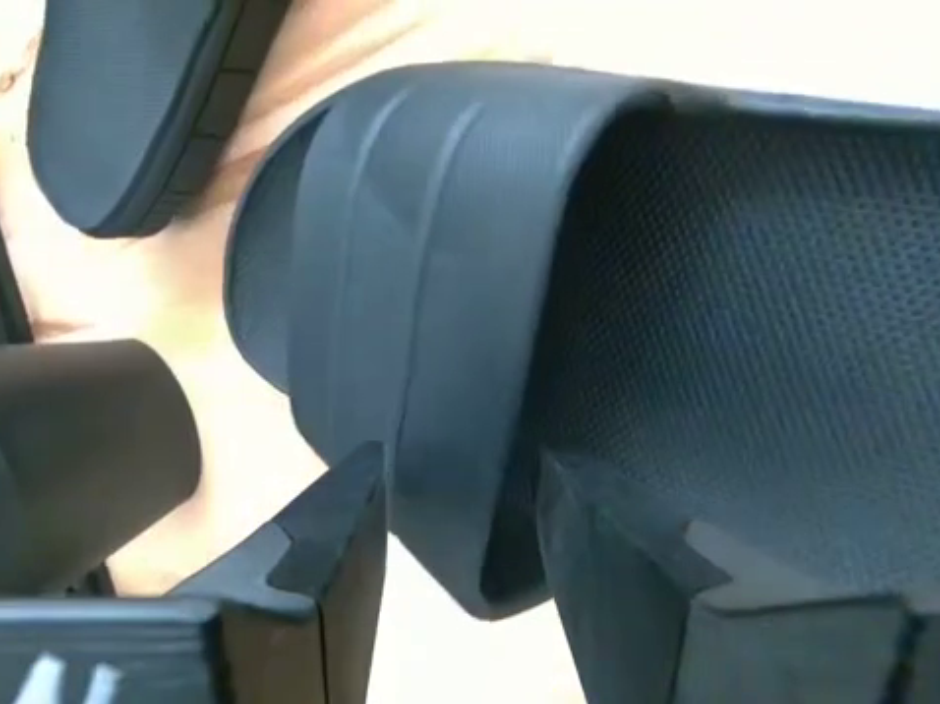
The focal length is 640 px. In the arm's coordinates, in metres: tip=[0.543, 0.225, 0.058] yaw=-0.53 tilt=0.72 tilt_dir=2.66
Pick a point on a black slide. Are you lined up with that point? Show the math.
Black slide: pixel (148, 61)
Going straight down, the gripper lands at: (469, 463)
Gap right in the image ≈ -0.140 m
Gap up in the image ≈ 0.067 m
Image right, in the arm's axes = (cos(yaw), sin(yaw)) = (cos(-0.53), sin(-0.53)) = (0.863, -0.506)
Image up, in the arm's axes = (-sin(yaw), cos(yaw)) = (0.506, 0.863)
Move = gap right * image right + gap up * image up = -0.140 * (0.863, -0.506) + 0.067 * (0.506, 0.863) = (-0.087, 0.129) m
Goal = tip + move = (0.543, 0.225) + (-0.087, 0.129) = (0.456, 0.354) m
Distance to move = sqrt((-0.087)^2 + 0.129^2) = 0.156 m
Lined up (within 0.02 m)? 0.156 >= 0.02, so no
